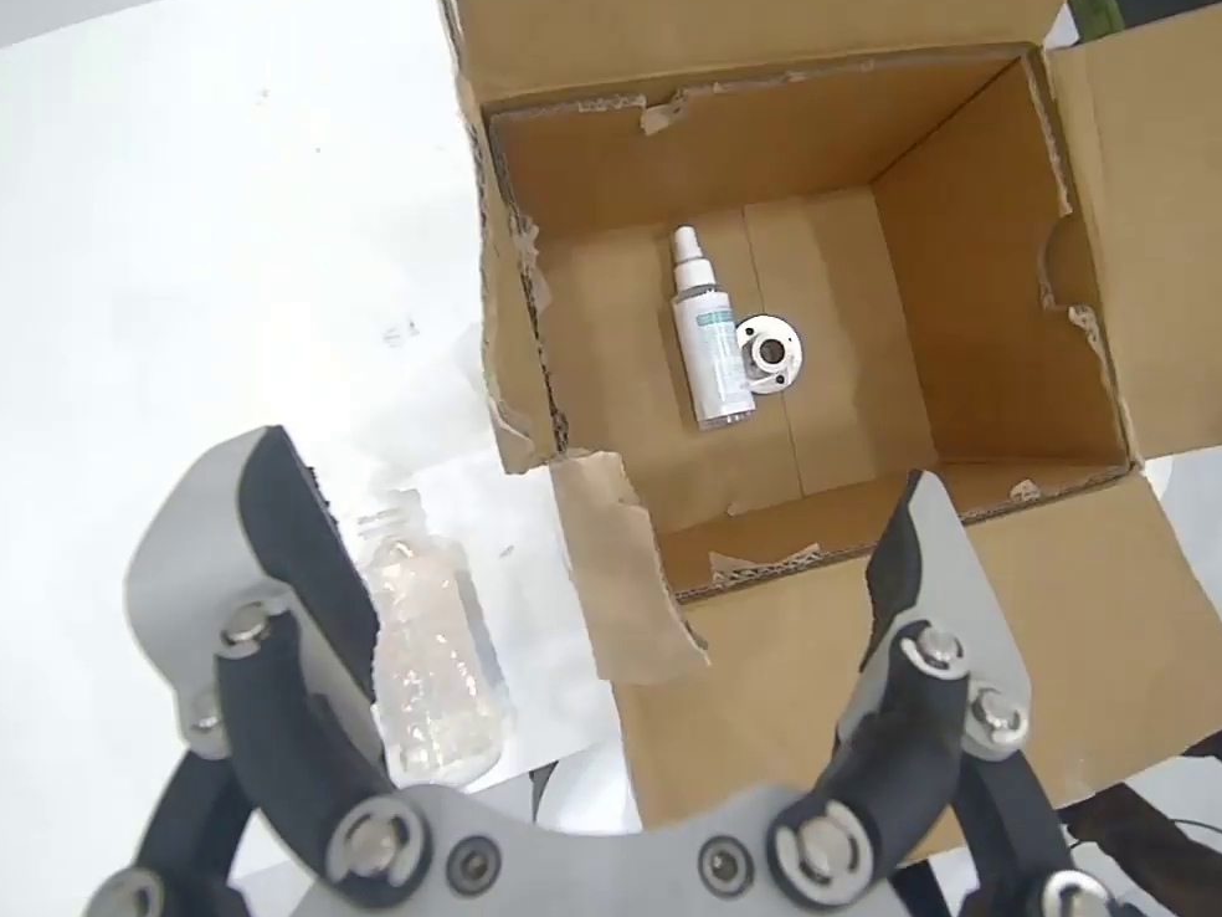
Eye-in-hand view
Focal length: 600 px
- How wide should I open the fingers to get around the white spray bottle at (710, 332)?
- 4.0 cm wide.
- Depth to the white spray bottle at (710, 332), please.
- Around 39.0 cm.
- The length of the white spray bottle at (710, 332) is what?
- Around 14.1 cm, longest side.
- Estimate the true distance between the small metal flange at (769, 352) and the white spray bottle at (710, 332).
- About 5.6 cm.
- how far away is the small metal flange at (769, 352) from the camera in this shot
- About 42.0 cm from the camera.
